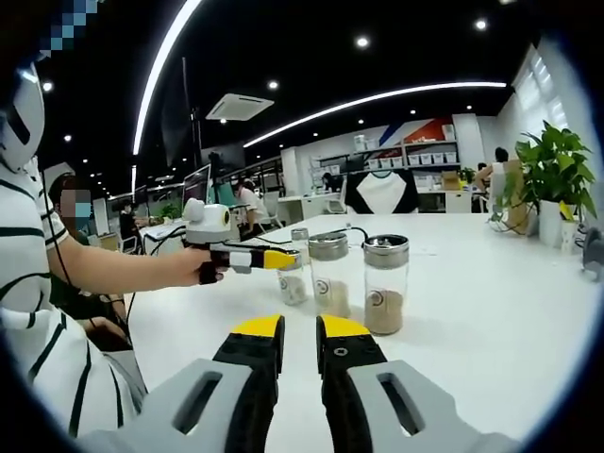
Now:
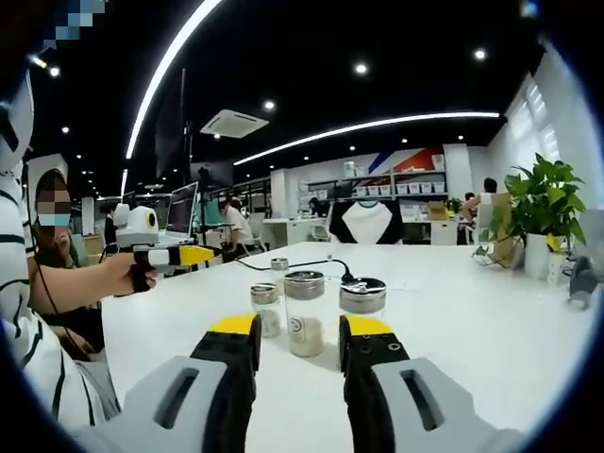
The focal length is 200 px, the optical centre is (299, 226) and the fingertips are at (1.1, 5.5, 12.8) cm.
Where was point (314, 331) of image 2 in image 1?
[340, 294]
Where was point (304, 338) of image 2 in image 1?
[331, 300]
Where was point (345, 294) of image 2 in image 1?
[370, 249]
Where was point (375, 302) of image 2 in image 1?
[399, 255]
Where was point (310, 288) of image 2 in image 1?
[335, 247]
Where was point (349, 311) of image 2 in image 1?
[373, 267]
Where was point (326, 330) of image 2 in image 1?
[351, 293]
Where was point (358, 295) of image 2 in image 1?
[382, 249]
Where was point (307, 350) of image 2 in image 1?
[335, 312]
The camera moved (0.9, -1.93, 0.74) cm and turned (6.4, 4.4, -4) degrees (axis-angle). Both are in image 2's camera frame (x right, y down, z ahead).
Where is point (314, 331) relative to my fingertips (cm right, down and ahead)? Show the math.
In image 1: (340, 294)
Lens distortion: too large to triangulate
Depth: about 24.4 cm
Right of the camera: about 2.1 cm
Down from the camera: about 14.3 cm
Offset = (right, down, depth) - fingertips = (2.1, 14.3, 24.4) - (1.1, 5.5, 12.8) = (1.0, 8.8, 11.6) cm
Between the fingers? no
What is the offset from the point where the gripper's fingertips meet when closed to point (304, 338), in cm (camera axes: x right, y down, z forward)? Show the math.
In image 1: (331, 300)
Lens distortion: too large to triangulate
Depth: about 24.1 cm
Right of the camera: about 0.6 cm
Down from the camera: about 15.2 cm
Offset = (right, down, depth) - fingertips = (0.6, 15.2, 24.1) - (1.1, 5.5, 12.8) = (-0.5, 9.7, 11.3) cm
Between the fingers? no
